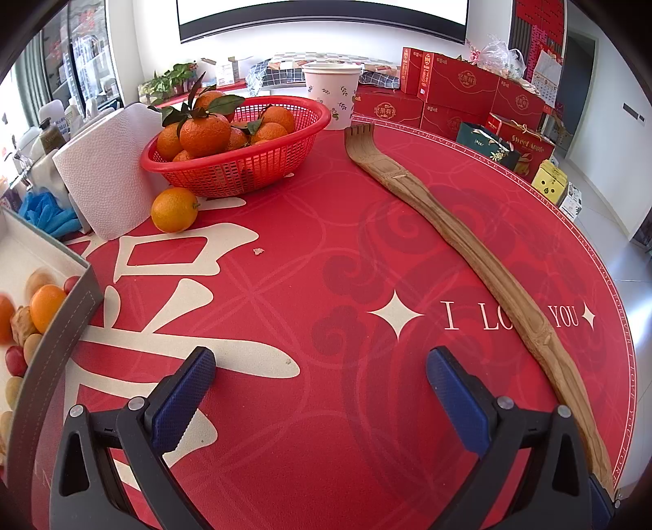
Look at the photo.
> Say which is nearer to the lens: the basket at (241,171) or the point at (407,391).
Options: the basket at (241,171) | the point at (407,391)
the point at (407,391)
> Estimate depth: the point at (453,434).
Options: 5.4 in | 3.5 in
3.5 in
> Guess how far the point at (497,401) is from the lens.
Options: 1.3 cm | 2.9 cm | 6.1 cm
6.1 cm
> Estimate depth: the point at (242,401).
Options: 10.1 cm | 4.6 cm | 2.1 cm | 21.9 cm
10.1 cm
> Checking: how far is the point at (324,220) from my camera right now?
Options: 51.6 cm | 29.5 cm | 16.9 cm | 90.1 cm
16.9 cm
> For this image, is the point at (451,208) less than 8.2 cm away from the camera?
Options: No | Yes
No
